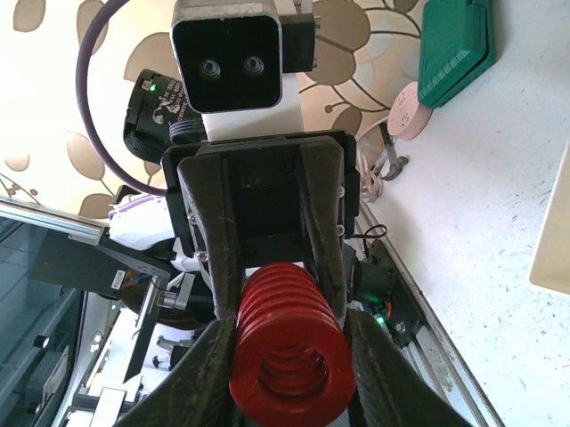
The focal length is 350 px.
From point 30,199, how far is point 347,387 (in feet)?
3.040

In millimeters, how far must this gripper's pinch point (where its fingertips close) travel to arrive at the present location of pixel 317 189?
63

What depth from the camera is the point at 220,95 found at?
0.149 meters

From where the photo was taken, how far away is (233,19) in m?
0.124

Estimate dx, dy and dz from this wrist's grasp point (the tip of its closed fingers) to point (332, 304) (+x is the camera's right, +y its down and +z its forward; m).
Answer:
(0.015, -0.003, 0.017)

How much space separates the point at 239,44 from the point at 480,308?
1.244ft

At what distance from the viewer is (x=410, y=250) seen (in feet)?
1.738

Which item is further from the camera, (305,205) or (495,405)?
(495,405)

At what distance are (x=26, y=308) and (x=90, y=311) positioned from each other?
84.0 centimetres

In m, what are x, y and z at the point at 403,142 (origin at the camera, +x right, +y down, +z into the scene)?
(0.226, -0.129, 0.640)

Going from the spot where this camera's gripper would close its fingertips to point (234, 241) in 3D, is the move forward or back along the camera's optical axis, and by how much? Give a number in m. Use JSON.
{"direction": "forward", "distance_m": 0.031}

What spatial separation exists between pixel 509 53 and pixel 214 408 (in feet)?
1.794

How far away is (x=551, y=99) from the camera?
36.7 centimetres

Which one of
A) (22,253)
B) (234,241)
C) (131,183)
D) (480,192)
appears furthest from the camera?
(22,253)

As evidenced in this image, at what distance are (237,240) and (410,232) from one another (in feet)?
1.528

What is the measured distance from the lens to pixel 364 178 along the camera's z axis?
0.707 metres

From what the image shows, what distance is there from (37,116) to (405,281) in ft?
2.505

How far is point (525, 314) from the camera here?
0.325 m

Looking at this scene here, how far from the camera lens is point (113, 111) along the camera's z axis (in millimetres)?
688

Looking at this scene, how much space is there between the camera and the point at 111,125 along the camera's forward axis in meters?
0.703

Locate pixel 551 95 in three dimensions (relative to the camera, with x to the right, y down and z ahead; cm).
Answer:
(29.0, -12.5, 36.8)

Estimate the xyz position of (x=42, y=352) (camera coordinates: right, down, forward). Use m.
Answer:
(-2.820, 1.653, 4.015)

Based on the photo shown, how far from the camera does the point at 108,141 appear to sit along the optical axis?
71.9cm

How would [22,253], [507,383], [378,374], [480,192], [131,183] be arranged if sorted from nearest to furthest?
[378,374] → [131,183] → [507,383] → [480,192] → [22,253]

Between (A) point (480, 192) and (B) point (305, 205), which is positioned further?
(A) point (480, 192)

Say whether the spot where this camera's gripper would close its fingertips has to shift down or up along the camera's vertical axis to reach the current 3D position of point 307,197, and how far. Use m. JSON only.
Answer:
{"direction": "up", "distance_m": 0.039}

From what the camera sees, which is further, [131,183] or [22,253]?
[22,253]
